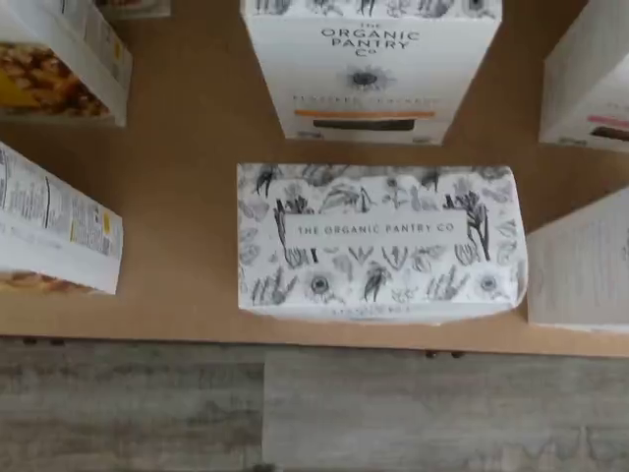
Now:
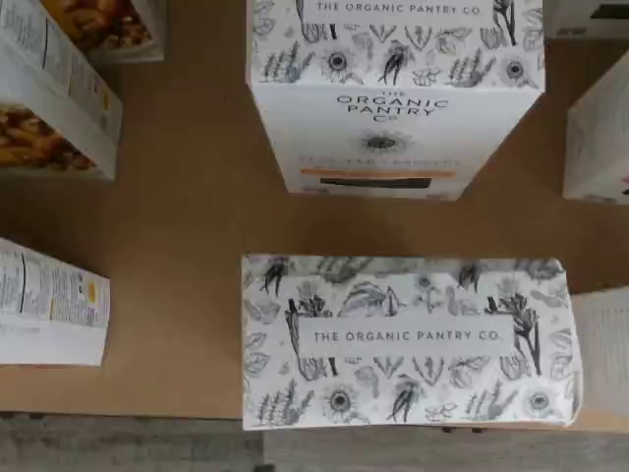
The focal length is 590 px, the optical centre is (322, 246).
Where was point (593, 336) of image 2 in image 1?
[557, 259]
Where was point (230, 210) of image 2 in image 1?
[231, 155]
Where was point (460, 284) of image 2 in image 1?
[422, 184]
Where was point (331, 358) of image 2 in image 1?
[313, 248]
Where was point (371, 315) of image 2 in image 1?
[346, 211]
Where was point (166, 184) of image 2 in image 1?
[173, 131]
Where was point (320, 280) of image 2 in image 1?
[304, 183]
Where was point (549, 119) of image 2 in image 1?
[528, 70]
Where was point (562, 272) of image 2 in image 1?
[510, 174]
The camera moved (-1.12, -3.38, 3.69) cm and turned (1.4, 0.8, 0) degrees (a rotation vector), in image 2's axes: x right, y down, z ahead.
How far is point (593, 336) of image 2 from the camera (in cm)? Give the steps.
Same point in image 1: (557, 259)
Lens distortion: small
With the camera's turn undone = (557, 259) rotated by (-1.4, -0.8, 0) degrees = (548, 273)
Disparity in y = 273 - 336 = -63 px
Pixels from centre = 273 - 246 = 27 px
Depth = (focal length × move down - pixels from centre × move ahead) / disparity = (590 × (-3.38) - 27 × 3.69) / (-63) = (-1994.2 - 99.63) / (-63) = -2093.83 / (-63) = 33.2 cm
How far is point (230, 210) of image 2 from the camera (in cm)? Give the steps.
Same point in image 1: (231, 155)
Lens distortion: small
With the camera's turn undone = (231, 155) rotated by (-1.4, -0.8, 0) degrees = (223, 170)
Disparity in y = 170 - 210 = -40 px
Pixels from centre = 170 - 246 = -76 px
Depth = (focal length × move down - pixels from centre × move ahead) / disparity = (590 × (-3.38) - (-76) × 3.69) / (-40) = (-1994.2 - (-280.44)) / (-40) = -1713.76 / (-40) = 42.8 cm
